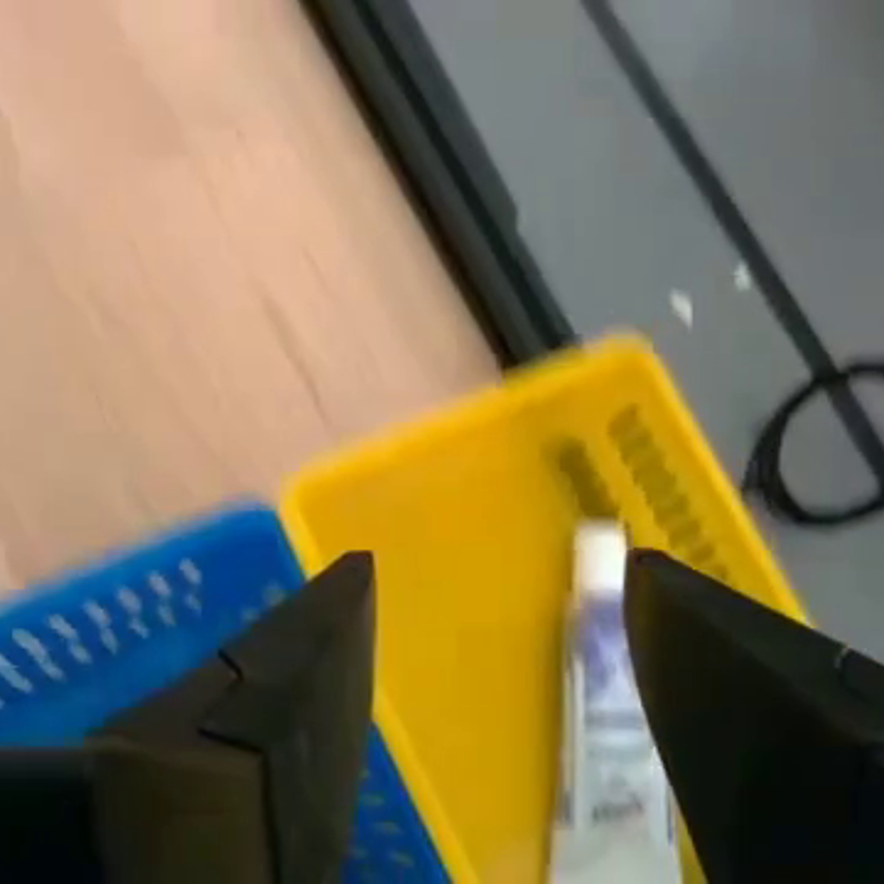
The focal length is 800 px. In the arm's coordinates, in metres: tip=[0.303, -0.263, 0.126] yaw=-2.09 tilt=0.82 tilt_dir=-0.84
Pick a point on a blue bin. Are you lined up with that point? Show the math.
Blue bin: at (28, 674)
Spot straight below the gripper: (317, 681)
Error right in the picture ≈ -0.069 m
Error up in the picture ≈ -0.004 m
Picture right, in the arm's axes = (cos(yaw), sin(yaw)) = (cos(-2.09), sin(-2.09)) = (-0.496, -0.868)
Picture up, in the arm's axes = (-sin(yaw), cos(yaw)) = (0.868, -0.496)
Move = error right × picture right + error up × picture up = -0.069 × (-0.496, -0.868) + (-0.004) × (0.868, -0.496) = (0.031, 0.062) m
Goal = tip + move = (0.303, -0.263) + (0.031, 0.062) = (0.334, -0.201) m
Length of the move = √(0.031² + 0.062²) = 0.069 m
Lined up (within 0.02 m)? 0.069 ≥ 0.02, so no
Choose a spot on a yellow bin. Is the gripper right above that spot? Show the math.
Yellow bin: at (457, 494)
Spot straight below the gripper: (317, 681)
Error right in the picture ≈ 0.039 m
Error up in the picture ≈ 0.055 m
Picture right, in the arm's axes = (cos(yaw), sin(yaw)) = (cos(-2.09), sin(-2.09)) = (-0.496, -0.868)
Picture up, in the arm's axes = (-sin(yaw), cos(yaw)) = (0.868, -0.496)
Move = error right × picture right + error up × picture up = 0.039 × (-0.496, -0.868) + 0.055 × (0.868, -0.496) = (0.028, -0.061) m
Goal = tip + move = (0.303, -0.263) + (0.028, -0.061) = (0.331, -0.324) m
Length of the move = √(0.028² + (-0.061)²) = 0.067 m
Lined up (within 0.02 m)? 0.067 ≥ 0.02, so no
